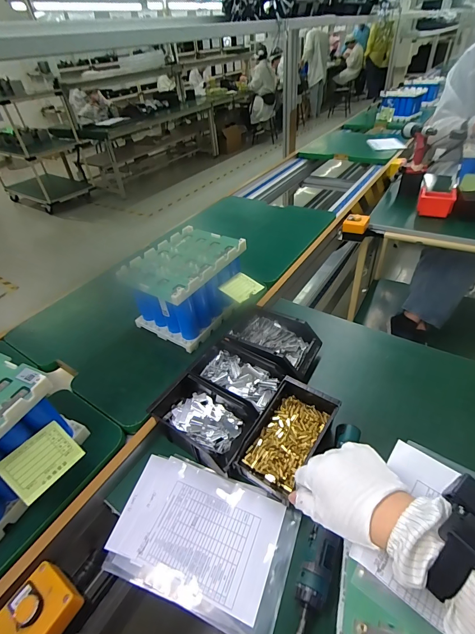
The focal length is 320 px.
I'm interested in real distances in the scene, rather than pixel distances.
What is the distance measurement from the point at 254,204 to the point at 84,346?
844 millimetres

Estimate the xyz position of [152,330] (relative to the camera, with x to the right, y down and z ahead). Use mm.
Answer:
(-198, 30, 730)

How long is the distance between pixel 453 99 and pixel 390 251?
986mm

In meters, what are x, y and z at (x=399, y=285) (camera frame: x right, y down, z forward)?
(0.955, -0.188, 1.863)

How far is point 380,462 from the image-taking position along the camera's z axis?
0.343 metres

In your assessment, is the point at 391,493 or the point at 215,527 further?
the point at 215,527

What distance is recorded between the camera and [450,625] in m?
0.250

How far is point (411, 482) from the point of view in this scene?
35.2 cm

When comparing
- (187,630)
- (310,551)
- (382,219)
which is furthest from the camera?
(382,219)

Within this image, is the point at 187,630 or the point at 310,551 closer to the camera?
the point at 310,551

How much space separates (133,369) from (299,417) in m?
0.353

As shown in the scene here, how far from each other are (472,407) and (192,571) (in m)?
0.541

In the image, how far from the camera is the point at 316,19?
52.46 inches

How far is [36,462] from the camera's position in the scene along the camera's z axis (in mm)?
454

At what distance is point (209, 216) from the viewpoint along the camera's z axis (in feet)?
4.214

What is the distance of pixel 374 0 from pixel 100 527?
7.527 ft

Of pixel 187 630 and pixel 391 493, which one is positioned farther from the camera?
pixel 187 630

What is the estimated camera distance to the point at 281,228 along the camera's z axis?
4.299ft

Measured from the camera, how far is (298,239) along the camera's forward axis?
4.320 ft

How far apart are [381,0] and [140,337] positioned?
6.544 ft

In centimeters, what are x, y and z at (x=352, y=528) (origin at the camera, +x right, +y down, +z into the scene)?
(11.0, 20.3, 30.2)

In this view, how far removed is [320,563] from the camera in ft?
1.315

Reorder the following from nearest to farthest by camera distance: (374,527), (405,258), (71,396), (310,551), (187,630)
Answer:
(374,527) → (310,551) → (71,396) → (187,630) → (405,258)
